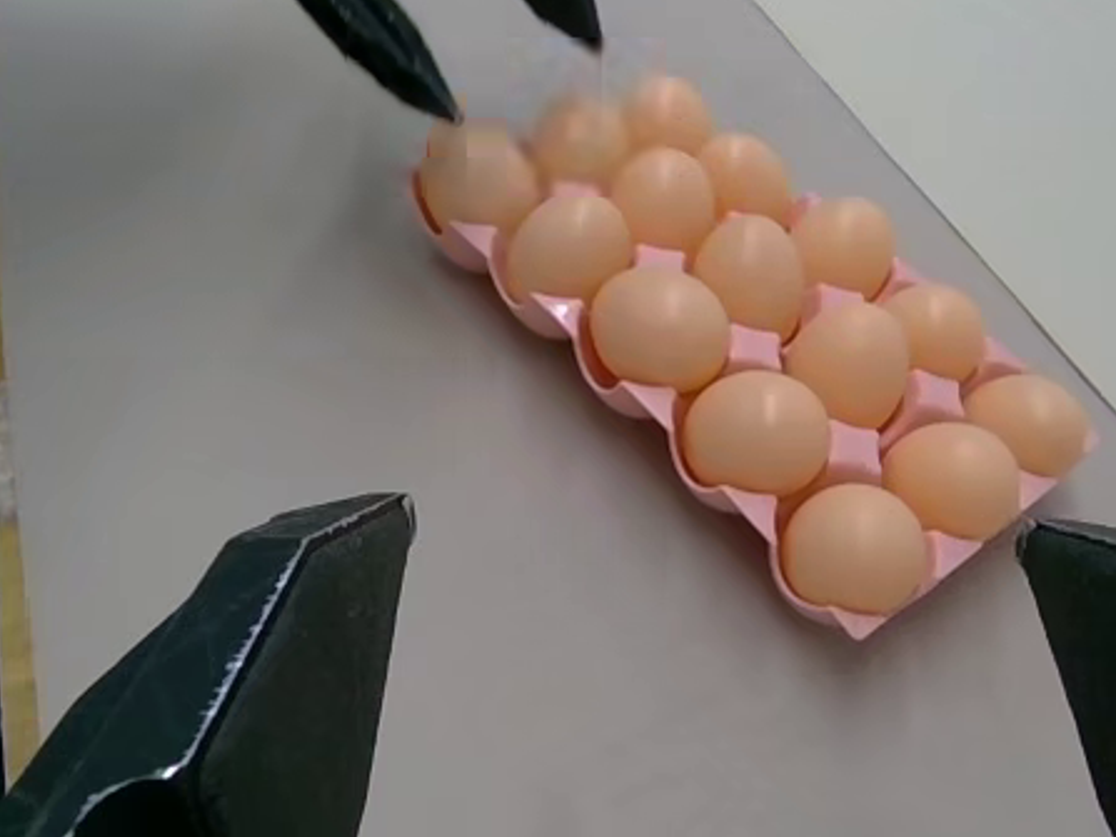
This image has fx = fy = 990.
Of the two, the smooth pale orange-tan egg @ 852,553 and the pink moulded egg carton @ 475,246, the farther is the pink moulded egg carton.
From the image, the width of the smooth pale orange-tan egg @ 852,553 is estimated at 4.0 cm.
